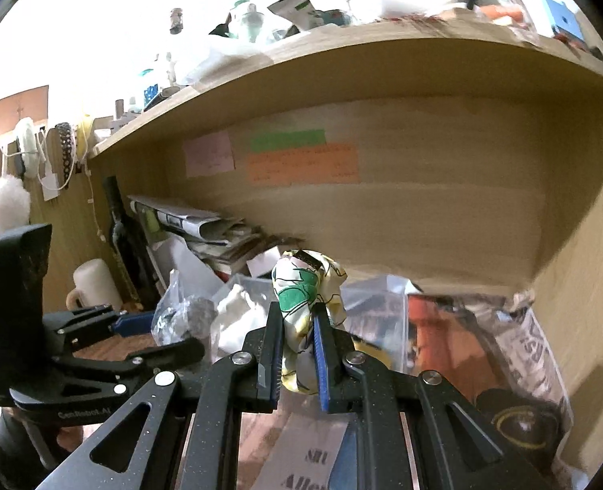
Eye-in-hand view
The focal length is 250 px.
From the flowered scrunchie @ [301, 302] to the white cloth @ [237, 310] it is 18.8 cm.
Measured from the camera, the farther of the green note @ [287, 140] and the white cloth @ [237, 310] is the green note.
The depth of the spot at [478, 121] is 24.8 cm.
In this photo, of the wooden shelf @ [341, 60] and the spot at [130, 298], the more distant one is the spot at [130, 298].
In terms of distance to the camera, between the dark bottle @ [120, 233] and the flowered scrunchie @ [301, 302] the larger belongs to the dark bottle.
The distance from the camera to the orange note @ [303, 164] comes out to 39.8 cm.
